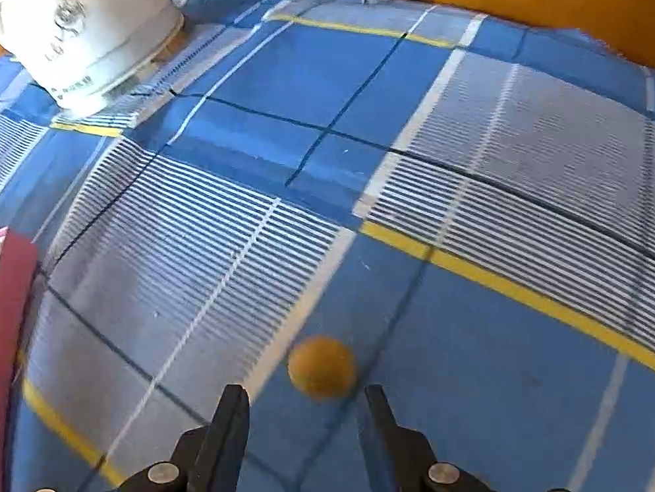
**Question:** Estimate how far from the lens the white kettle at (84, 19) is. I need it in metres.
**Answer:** around 0.227 m

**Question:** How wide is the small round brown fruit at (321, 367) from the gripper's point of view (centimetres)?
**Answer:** around 2.5 cm

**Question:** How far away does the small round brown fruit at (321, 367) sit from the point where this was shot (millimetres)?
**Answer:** around 139 mm

